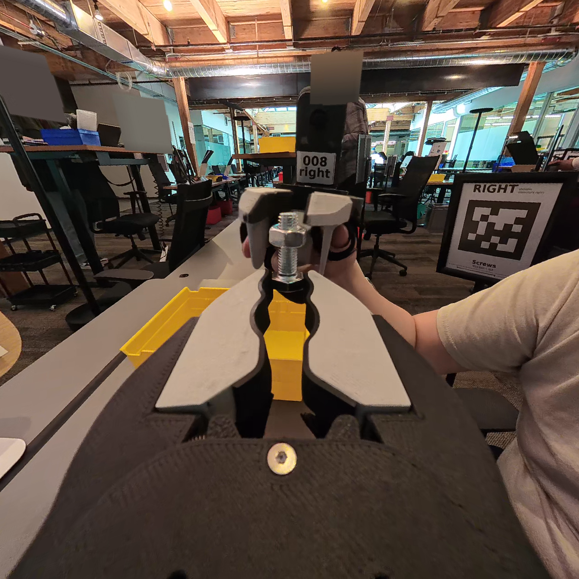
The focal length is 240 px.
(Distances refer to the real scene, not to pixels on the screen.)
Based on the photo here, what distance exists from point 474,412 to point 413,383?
585 mm

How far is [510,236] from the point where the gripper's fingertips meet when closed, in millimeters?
797

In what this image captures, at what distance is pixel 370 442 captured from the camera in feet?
0.17

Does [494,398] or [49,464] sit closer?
[49,464]

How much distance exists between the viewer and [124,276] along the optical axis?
1.07 metres

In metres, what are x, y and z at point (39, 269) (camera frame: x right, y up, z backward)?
(-1.937, 0.153, -1.883)

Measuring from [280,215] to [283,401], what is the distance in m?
0.36

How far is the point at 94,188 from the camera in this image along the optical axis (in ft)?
7.81

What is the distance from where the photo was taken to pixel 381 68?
4750 mm

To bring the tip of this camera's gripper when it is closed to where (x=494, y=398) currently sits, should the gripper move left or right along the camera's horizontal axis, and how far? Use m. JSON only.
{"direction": "right", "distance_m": 0.442}

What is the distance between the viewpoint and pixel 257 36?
182.19 inches

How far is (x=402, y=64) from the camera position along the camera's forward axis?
464.0cm

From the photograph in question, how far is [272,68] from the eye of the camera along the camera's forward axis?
4714 mm

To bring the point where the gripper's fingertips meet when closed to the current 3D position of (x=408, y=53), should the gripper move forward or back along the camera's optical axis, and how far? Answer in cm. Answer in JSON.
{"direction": "forward", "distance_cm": 434.9}

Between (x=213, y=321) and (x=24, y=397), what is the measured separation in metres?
0.56

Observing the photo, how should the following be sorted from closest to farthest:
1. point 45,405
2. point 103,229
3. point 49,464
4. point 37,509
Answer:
point 37,509 < point 49,464 < point 45,405 < point 103,229

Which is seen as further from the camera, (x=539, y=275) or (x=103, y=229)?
(x=103, y=229)

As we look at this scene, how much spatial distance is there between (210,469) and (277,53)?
6.44m

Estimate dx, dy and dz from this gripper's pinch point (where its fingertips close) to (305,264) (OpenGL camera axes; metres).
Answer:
(0.016, 0.015, -0.089)

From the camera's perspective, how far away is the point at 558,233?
1.29 metres

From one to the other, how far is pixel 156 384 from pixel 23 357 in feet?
7.33

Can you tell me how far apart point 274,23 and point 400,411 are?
6787 mm

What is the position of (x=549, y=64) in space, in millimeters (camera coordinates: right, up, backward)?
(4977, 4314, -4649)

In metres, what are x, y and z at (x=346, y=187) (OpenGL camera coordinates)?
(0.485, 0.859, -2.051)

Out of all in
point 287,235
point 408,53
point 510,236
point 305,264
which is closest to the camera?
point 287,235

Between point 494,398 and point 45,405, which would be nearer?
point 45,405

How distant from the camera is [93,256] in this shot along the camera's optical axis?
222.4 centimetres
